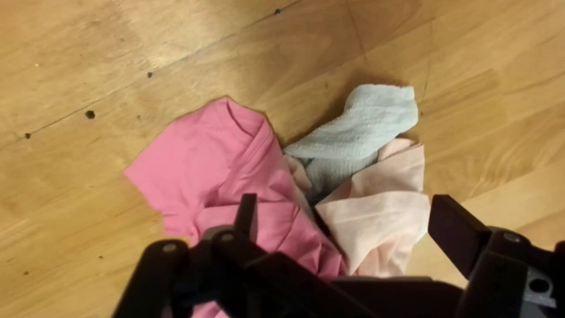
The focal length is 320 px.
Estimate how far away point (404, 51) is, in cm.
34.8
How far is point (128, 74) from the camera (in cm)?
32.9
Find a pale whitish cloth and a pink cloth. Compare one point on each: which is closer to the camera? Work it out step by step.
Pale whitish cloth: pixel (336, 150), depth ~ 32.7 cm
Pink cloth: pixel (212, 160), depth ~ 36.0 cm
Comparison: 32.7 < 36.0
Answer: pale whitish cloth
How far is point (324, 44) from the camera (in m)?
0.338
